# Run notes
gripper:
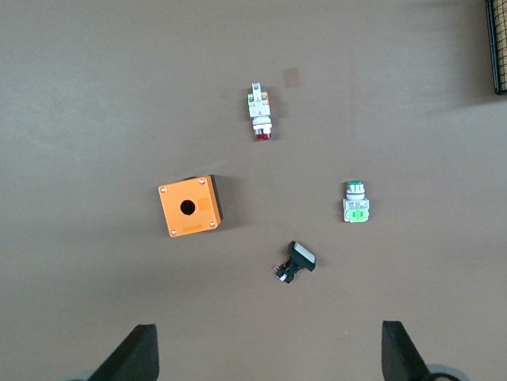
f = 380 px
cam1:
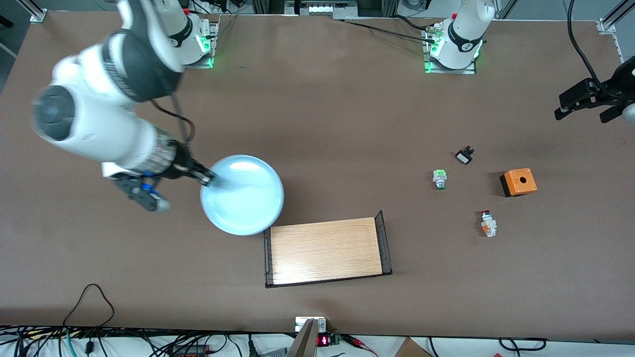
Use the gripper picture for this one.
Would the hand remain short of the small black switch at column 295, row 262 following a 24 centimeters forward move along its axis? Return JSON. {"result": true}
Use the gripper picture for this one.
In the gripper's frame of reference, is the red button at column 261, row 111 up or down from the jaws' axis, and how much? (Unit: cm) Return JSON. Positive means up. {"up_cm": 14.1}
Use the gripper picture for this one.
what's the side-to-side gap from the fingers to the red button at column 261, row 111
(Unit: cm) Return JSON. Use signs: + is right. {"right_cm": -4.3}
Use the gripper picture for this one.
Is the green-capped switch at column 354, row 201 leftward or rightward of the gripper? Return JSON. {"result": "right"}
